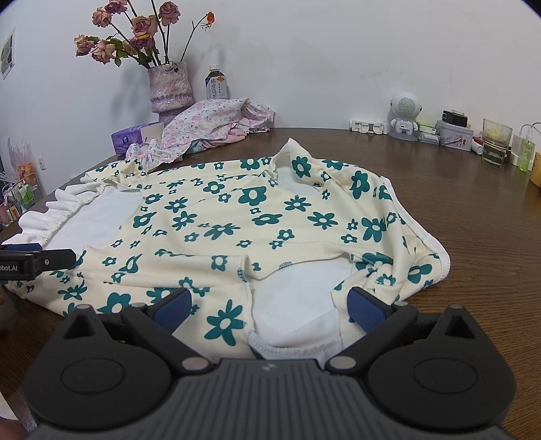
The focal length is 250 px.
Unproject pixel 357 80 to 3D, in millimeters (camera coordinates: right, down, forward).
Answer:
(241, -416, 587)

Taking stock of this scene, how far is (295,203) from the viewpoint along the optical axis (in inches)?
10.91

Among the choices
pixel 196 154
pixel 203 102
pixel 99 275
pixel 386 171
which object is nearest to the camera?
pixel 99 275

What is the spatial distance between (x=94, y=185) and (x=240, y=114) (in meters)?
0.414

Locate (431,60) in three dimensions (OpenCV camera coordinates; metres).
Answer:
(0.455, -0.476, 0.484)

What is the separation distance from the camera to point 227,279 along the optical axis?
0.168 meters

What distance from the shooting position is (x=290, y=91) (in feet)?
2.144

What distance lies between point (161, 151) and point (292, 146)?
0.294m

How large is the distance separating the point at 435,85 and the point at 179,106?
758 mm

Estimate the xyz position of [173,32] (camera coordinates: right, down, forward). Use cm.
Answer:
(-32.4, -65.5, 60.1)

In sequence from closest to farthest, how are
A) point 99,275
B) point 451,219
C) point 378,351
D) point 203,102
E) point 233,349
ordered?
point 378,351 → point 233,349 → point 99,275 → point 451,219 → point 203,102

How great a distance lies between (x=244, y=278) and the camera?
0.165m

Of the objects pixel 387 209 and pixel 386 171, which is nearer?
pixel 387 209

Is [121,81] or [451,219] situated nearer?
[451,219]

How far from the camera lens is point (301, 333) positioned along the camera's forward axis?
13.8 cm

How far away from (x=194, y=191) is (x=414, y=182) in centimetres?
31.7

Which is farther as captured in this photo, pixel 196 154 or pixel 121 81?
pixel 121 81

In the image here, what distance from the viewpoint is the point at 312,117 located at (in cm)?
68.1

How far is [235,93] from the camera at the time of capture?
692mm

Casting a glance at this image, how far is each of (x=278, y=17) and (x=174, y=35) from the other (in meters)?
0.351

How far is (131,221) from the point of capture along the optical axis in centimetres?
26.6

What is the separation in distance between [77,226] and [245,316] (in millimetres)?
286

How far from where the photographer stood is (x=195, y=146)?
1.666 ft
